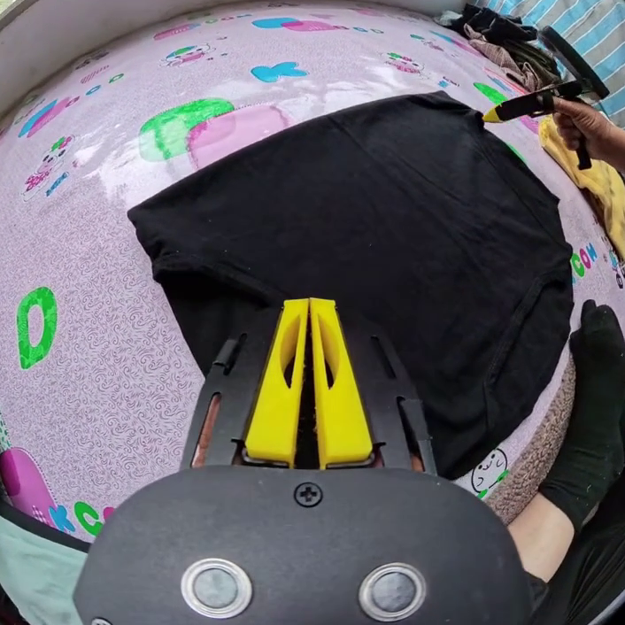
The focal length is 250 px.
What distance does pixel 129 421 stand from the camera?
0.479 feet

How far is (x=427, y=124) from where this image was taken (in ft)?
0.814

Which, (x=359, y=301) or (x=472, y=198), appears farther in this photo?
(x=472, y=198)

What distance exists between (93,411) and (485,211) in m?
0.419

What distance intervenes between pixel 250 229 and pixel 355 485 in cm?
18.2

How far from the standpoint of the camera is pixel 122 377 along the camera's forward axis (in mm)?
153

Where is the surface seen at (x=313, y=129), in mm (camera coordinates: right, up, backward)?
(4, 190, -218)

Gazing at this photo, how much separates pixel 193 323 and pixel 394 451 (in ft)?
0.508

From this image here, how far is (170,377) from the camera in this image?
15.9 centimetres

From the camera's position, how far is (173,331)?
0.168 m

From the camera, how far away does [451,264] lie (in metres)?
0.198

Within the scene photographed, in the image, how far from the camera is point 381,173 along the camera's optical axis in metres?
0.215

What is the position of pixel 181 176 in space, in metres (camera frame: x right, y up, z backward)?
(-0.128, 0.134, -0.201)

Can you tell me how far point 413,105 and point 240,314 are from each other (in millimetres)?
354

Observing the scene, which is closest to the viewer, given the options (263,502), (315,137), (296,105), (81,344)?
(263,502)

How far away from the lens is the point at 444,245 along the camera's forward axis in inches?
7.95

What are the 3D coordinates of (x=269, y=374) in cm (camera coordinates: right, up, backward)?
(-1.5, -2.1, -8.3)

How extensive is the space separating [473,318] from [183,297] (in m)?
0.235

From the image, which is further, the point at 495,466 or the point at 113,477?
the point at 495,466

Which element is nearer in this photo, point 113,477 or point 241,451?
point 241,451

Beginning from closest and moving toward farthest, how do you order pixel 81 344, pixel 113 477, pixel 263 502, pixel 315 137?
pixel 263 502 < pixel 113 477 < pixel 81 344 < pixel 315 137

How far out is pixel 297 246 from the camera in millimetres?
187

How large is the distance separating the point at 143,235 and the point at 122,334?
0.269 feet
